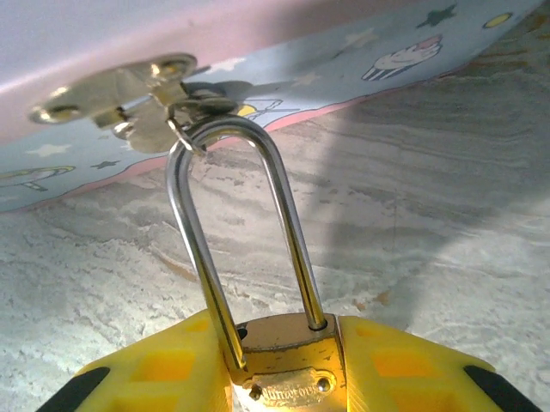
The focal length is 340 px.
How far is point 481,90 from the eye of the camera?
3.95 inches

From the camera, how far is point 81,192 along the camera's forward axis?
0.111 metres

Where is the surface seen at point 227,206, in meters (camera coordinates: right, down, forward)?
(-0.017, 0.000, 0.108)

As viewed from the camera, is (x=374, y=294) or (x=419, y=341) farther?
(x=374, y=294)

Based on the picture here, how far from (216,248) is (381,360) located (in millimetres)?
60

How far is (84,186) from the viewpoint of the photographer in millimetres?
105

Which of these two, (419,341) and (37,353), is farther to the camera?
(37,353)

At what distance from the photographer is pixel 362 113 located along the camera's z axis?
104 millimetres

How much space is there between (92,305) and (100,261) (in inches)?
0.61

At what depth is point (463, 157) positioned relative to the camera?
0.333 feet

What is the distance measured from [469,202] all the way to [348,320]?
0.054 meters

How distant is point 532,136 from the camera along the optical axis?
0.100m

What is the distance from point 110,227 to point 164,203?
0.021m

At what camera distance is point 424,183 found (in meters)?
0.103

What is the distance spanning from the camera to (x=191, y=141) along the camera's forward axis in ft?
0.198

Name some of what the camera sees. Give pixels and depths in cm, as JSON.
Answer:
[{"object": "silvery shackle", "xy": [296, 252], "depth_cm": 7.1}]

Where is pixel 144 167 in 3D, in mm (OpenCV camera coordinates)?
(-42, -12, 104)
